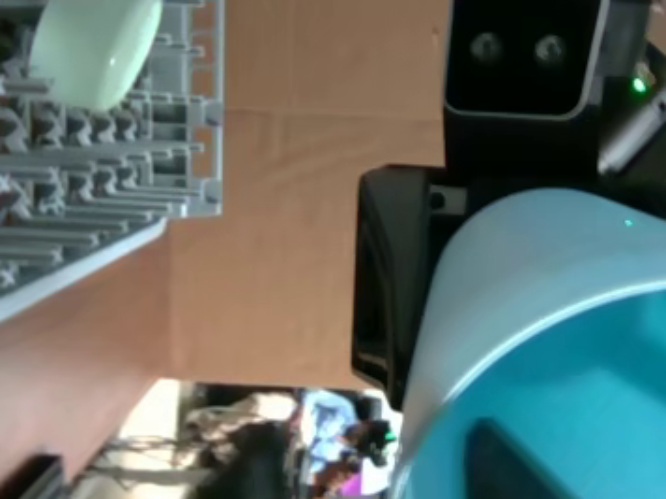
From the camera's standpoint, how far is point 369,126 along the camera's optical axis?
0.859m

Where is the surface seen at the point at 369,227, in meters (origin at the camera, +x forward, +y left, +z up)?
(0.166, -0.010, 0.006)

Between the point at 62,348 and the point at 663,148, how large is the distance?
56.2cm

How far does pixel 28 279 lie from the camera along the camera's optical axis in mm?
497

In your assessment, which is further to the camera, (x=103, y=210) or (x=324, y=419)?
(x=324, y=419)

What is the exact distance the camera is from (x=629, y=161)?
0.799 ft

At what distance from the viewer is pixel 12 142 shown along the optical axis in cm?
47.5

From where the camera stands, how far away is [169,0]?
62.5 centimetres

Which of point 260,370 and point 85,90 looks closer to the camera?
point 85,90

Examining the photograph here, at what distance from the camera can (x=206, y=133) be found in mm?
760

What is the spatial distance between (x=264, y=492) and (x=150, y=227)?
684mm

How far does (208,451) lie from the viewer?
3.449 meters

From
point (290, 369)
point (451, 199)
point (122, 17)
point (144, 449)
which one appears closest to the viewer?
point (451, 199)

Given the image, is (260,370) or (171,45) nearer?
(171,45)

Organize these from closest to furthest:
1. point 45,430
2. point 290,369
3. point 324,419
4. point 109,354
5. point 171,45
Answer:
point 45,430
point 171,45
point 109,354
point 290,369
point 324,419

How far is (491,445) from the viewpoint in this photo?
0.263ft

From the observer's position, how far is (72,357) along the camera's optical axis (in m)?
0.631

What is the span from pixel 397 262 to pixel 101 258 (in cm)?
51.5

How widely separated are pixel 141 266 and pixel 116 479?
2.434 metres

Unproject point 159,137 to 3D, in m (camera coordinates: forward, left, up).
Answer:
(0.747, 0.208, 0.136)

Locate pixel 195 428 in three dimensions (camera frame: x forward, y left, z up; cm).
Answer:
(349.7, 76.5, -100.7)

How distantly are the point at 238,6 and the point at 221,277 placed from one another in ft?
1.256

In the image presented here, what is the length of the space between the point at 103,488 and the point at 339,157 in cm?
250.7
